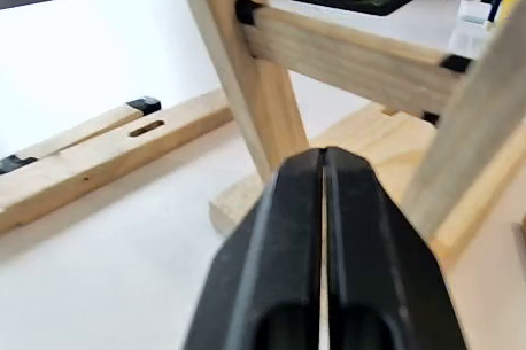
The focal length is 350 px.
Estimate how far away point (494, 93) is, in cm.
9.0
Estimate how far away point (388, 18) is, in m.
0.69
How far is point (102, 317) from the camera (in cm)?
17.8
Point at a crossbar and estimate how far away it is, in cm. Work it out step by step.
Position in the image: (355, 61)
Endpoints: (339, 87), (354, 29)
Apparent size = √((354 − 339)² + (87 − 29)²) = 60 px
True size ≈ 2.1 cm
Distance = focal length × true size / apparent size = 350 × 2.1 / 60 = 12.2 cm
